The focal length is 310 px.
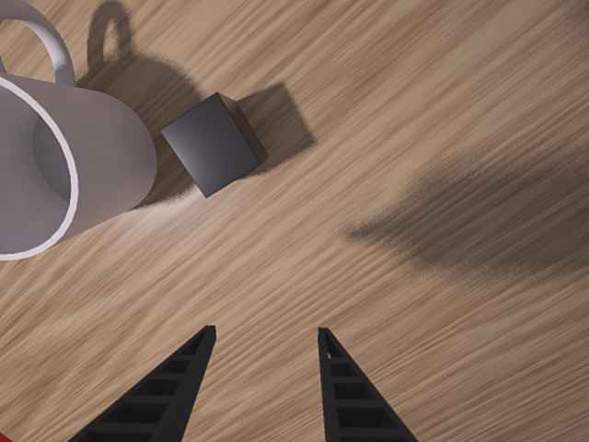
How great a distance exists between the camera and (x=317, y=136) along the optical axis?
21.8cm

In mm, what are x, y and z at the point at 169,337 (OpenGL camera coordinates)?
(-107, -99, -265)

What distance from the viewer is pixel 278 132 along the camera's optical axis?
21.7 centimetres

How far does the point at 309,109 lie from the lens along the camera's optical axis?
21.3 cm

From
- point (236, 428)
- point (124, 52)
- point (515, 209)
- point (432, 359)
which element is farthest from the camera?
point (236, 428)

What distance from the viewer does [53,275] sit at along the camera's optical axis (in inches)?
9.77

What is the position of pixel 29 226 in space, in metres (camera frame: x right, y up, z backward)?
(-0.158, -0.004, -0.185)

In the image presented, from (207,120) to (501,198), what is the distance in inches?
8.42

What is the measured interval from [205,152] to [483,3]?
19.7cm

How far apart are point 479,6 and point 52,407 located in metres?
0.467

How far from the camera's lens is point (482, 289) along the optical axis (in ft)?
0.826

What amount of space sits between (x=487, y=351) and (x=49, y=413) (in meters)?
0.401

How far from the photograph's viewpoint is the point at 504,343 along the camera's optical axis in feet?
0.874

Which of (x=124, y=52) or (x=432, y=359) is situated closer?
(x=124, y=52)

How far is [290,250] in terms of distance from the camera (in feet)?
0.795

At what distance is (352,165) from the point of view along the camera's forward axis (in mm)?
224

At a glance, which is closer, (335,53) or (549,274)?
(335,53)

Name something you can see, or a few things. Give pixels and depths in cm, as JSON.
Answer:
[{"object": "block", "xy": [214, 143], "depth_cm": 16.6}, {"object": "mug", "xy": [87, 141], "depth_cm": 15.1}]
